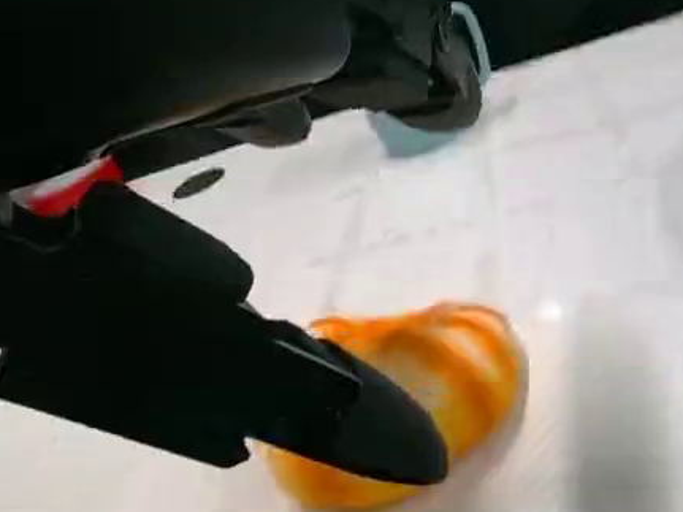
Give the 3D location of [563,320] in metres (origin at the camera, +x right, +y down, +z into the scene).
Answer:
(0.098, 0.029, 0.274)

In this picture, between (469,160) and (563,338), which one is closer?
(563,338)

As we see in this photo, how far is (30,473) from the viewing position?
33.1cm

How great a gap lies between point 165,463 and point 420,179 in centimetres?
25.4

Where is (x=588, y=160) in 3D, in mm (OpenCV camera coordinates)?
(153, -59, 380)

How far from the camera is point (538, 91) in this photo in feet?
1.648

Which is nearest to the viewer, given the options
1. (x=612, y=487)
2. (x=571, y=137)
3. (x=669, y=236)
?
(x=612, y=487)

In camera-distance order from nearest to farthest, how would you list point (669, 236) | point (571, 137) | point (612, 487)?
point (612, 487)
point (669, 236)
point (571, 137)

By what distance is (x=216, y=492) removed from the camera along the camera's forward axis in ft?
0.886

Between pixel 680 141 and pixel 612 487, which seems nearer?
pixel 612 487

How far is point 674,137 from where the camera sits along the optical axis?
14.44 inches

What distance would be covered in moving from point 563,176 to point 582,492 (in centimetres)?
21.9

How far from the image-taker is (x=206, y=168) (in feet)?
2.182

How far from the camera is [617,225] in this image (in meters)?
0.315

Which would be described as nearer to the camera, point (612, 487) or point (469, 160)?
point (612, 487)

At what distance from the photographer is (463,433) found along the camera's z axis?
22.5cm

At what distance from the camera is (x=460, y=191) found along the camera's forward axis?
1.345 feet

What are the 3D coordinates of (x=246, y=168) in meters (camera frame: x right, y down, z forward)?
(-0.093, -0.086, 0.613)

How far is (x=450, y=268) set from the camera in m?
0.340

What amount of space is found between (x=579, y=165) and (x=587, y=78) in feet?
0.476

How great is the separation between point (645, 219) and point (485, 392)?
0.148 metres

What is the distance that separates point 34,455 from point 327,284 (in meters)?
0.185

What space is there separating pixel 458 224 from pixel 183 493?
211mm
